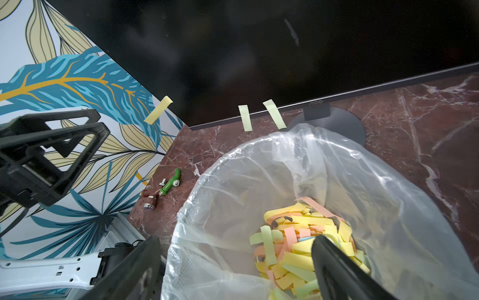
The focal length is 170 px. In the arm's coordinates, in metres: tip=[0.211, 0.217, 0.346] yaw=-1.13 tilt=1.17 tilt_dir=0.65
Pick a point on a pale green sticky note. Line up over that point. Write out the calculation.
Pale green sticky note: at (272, 260)
Where the gripper would land: (303, 273)
Gap right in the picture ~ -0.056 m
Gap up in the picture ~ 0.020 m
Picture right, in the arm's axes = (cos(yaw), sin(yaw)) = (cos(-1.13), sin(-1.13)) = (0.427, -0.904)
Picture up, in the arm's axes = (-sin(yaw), cos(yaw)) = (0.904, 0.427)
Move = gap right * picture right + gap up * picture up = -0.056 * (0.427, -0.904) + 0.020 * (0.904, 0.427) = (-0.006, 0.059) m
Goal = tip + move = (0.211, 0.217) + (-0.006, 0.059) = (0.205, 0.276) m
Length of the move = sqrt((-0.006)**2 + 0.059**2) = 0.059 m
Lined up to begin with (within 0.02 m)? 0.059 >= 0.02, so no
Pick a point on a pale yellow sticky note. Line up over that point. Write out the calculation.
Pale yellow sticky note: at (167, 101)
Where the gripper would land: (303, 273)
Gap right in the picture ~ -0.191 m
Gap up in the picture ~ 0.277 m
Picture right, in the arm's axes = (cos(yaw), sin(yaw)) = (cos(-1.13), sin(-1.13)) = (0.427, -0.904)
Picture up, in the arm's axes = (-sin(yaw), cos(yaw)) = (0.904, 0.427)
Move = gap right * picture right + gap up * picture up = -0.191 * (0.427, -0.904) + 0.277 * (0.904, 0.427) = (0.169, 0.291) m
Goal = tip + move = (0.211, 0.217) + (0.169, 0.291) = (0.380, 0.508) m
Length of the move = sqrt(0.169**2 + 0.291**2) = 0.337 m
Lined up to begin with (within 0.02 m)? 0.337 >= 0.02, so no
